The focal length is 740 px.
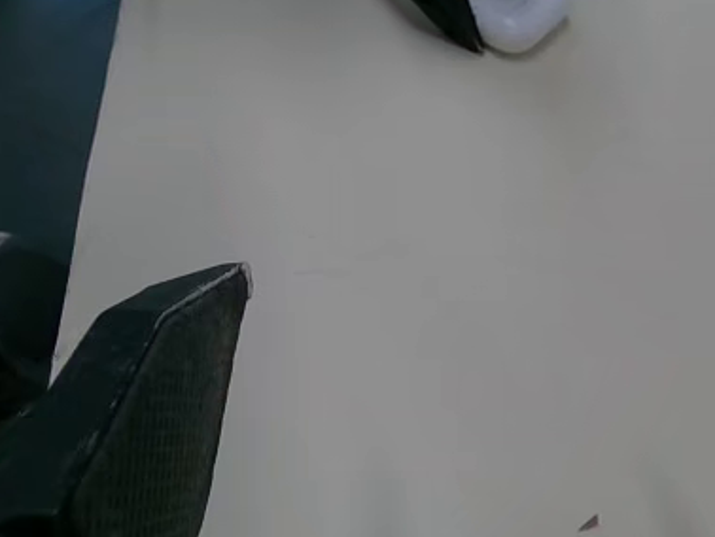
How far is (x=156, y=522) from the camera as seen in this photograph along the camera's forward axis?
0.246 feet

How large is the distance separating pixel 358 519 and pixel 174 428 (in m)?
0.155

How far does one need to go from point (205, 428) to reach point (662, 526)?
17.6cm

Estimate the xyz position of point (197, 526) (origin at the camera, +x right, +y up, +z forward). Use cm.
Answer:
(-1.8, -2.9, 8.8)

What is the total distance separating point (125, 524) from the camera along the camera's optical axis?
6.9 cm

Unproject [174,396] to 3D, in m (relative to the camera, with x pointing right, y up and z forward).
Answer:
(-0.018, -0.013, 0.079)

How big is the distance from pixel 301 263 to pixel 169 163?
7.9 centimetres

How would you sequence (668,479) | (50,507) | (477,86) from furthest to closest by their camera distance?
(477,86) > (668,479) > (50,507)

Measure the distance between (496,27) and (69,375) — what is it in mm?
295

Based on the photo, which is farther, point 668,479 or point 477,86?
point 477,86

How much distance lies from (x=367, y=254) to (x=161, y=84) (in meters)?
0.134

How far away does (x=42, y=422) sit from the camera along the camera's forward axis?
67 mm

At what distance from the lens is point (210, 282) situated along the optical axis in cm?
9.4

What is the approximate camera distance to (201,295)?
0.089 metres

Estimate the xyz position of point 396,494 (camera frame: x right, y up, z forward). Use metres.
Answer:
(0.012, -0.067, 0.227)

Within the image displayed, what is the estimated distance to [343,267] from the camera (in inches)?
10.80

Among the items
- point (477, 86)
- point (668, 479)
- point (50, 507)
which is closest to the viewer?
point (50, 507)

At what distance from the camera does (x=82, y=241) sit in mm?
296

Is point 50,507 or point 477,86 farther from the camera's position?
point 477,86

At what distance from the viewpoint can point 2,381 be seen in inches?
15.24

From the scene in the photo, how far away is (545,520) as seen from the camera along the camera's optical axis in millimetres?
220

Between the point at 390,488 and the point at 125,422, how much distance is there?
0.558ft
